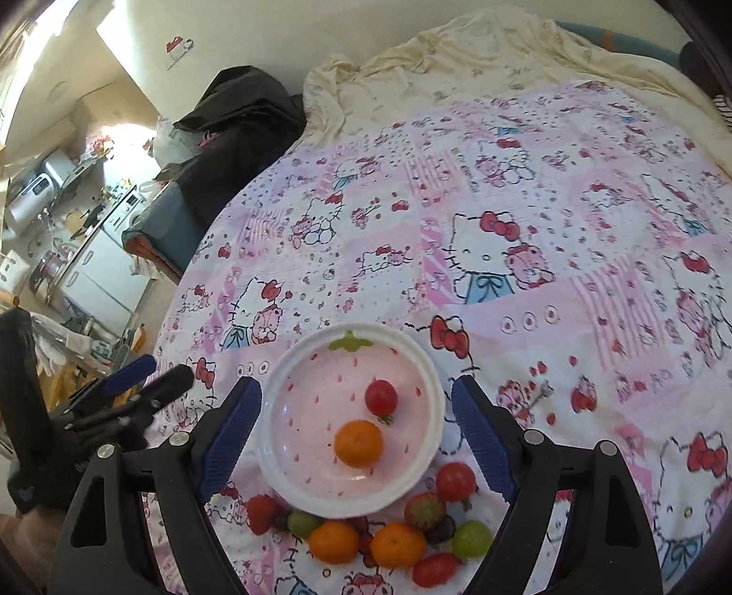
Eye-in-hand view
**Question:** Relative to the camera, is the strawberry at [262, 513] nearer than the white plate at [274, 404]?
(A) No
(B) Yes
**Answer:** B

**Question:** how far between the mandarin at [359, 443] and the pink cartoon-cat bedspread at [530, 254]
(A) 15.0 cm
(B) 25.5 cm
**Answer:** B

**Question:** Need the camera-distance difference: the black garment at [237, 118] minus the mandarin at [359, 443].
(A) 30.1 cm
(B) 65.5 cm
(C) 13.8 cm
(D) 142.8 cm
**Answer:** B

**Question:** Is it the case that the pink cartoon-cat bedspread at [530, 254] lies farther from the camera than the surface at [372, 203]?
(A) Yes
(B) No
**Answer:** B

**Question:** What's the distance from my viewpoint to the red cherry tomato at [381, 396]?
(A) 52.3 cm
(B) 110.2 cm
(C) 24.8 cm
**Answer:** C

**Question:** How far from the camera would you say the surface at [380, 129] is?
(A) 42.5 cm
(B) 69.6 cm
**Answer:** B

